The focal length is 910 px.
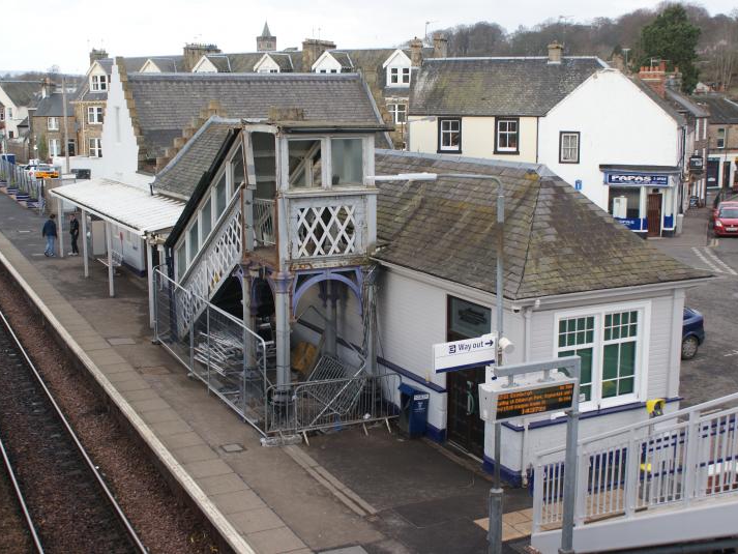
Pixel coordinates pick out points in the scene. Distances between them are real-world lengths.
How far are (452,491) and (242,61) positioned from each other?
62646mm

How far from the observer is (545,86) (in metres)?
42.2

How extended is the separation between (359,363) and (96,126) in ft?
187

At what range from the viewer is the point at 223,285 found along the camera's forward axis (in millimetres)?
19187

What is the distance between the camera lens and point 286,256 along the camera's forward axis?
1588cm

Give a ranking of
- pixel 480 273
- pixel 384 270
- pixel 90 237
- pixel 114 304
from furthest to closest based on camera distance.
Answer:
pixel 90 237 → pixel 114 304 → pixel 384 270 → pixel 480 273

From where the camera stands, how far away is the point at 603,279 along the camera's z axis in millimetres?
13930

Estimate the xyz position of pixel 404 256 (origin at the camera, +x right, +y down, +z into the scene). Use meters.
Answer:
(0.62, -0.36, 16.01)

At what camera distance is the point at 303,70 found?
2643 inches

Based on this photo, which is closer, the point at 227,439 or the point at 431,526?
the point at 431,526

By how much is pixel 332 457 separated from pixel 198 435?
8.37 feet

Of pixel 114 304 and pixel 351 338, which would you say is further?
pixel 114 304

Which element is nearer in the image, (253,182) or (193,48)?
(253,182)

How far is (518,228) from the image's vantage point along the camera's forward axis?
14699mm

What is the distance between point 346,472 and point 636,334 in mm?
5085

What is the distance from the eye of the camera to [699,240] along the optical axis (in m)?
40.9

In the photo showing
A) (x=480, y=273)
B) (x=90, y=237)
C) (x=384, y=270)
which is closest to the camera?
(x=480, y=273)

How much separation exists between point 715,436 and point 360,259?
840 centimetres

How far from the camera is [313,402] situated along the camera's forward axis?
17.3 metres

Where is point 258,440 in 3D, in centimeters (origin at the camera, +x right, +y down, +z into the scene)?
(-192, 283, 1575)

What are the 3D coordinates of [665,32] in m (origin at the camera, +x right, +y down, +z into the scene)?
(24.30, -20.05, 75.02)

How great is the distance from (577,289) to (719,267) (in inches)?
867

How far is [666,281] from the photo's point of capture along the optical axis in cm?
1424
